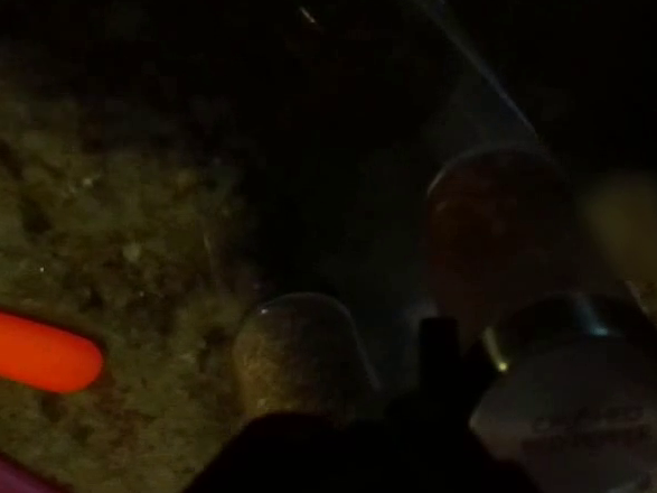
Q: Could you work out the distance between the bottle near (500, 239) and the spot at pixel (171, 490), in millimetres? Reply in plain English.
A: Straight-line distance, the bottle near (500, 239) to the spot at pixel (171, 490): 207 mm.
Q: For the spot at pixel (171, 490) and the bottle near (500, 239), how much farther from the camera is the first, in millimetres? Use a full sentence.
A: The depth gap between the bottle near (500, 239) and the farther spot at pixel (171, 490) is 153 mm.
Q: Estimate how far the spot at pixel (557, 252) lies from the spot at pixel (383, 169) in the physical scene. (Unit: millimetres) Use a full sentence.
A: Going straight from the spot at pixel (383, 169) to the spot at pixel (557, 252) covers 103 mm.
Q: How far would I have to move to get from the spot at pixel (135, 18) to the spot at pixel (92, 128) in a straight line, in millimetres? Use a full sentence.
A: Going straight from the spot at pixel (135, 18) to the spot at pixel (92, 128) covers 33 mm.
Q: Please report the distance between the lens and the spot at pixel (557, 252). (Unit: millimetres) Use a full sentence.
A: Relative to the camera, the spot at pixel (557, 252) sits at a depth of 166 mm.
Q: For the spot at pixel (383, 169) and the spot at pixel (135, 18), which is farther from the camera? Use a full sentence.
A: Of the spot at pixel (383, 169) and the spot at pixel (135, 18), the one with the larger depth is the spot at pixel (383, 169).
Q: Can you tell how far the spot at pixel (92, 128) is from the camera, in millimetres? Use a full sentence.
A: The spot at pixel (92, 128) sits 227 mm from the camera.
Q: Along the viewing direction, how far away is the spot at pixel (300, 12), in millimetres? Use a full sentence.
A: Seen from the camera, the spot at pixel (300, 12) lies at a depth of 223 mm.
